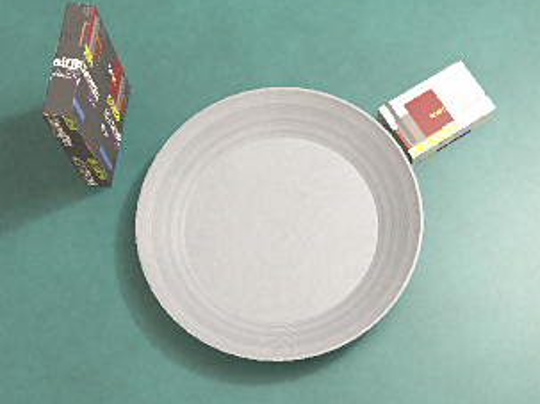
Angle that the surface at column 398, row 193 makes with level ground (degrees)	36 degrees
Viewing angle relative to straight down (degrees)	19 degrees
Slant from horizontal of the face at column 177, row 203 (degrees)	34 degrees
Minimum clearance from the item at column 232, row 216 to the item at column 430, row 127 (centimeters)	0.8 centimeters
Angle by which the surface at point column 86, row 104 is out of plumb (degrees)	0 degrees
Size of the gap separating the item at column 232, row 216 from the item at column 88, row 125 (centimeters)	3.1 centimeters
